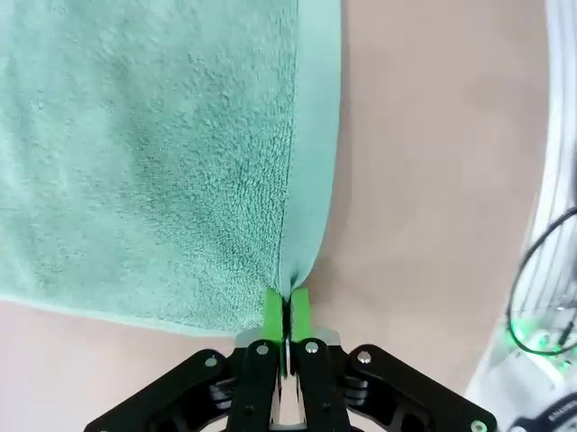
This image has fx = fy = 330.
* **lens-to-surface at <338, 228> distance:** 6.2 in
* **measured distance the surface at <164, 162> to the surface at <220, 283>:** 2.5 in
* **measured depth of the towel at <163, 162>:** 5.4 in
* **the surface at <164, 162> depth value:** 5.4 in
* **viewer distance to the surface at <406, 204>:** 6.1 in
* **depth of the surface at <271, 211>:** 5.6 in
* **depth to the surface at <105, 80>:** 4.8 in
